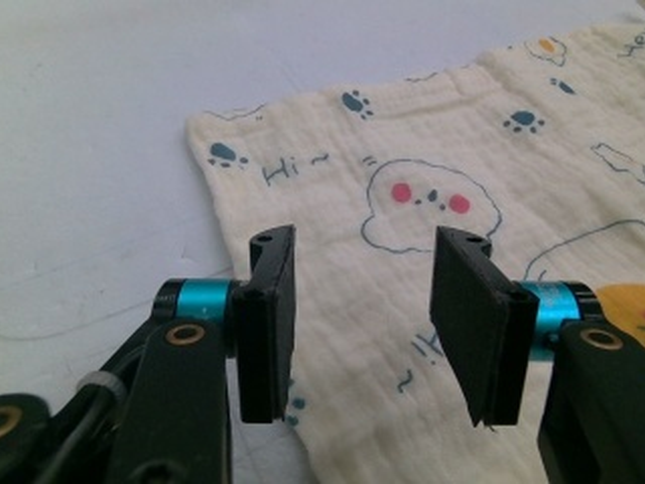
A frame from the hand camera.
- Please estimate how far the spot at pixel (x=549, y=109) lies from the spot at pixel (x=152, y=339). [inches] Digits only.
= 8.9
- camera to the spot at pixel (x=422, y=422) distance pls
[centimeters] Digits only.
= 12.9
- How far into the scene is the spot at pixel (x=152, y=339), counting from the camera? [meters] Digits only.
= 0.068
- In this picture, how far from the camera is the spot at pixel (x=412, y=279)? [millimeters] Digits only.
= 156
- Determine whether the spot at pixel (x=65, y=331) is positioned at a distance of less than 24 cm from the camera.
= Yes.
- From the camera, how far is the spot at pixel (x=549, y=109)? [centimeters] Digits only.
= 22.2
